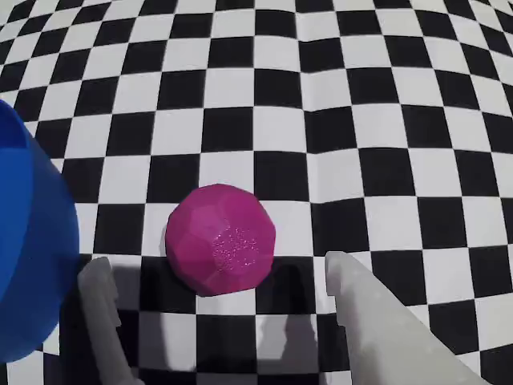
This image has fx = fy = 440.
required jaw opening for the pink ball (inches) = 1.3
the pink ball at [221, 239] / the checkered cloth at [385, 120] distance (inches) = 3.4
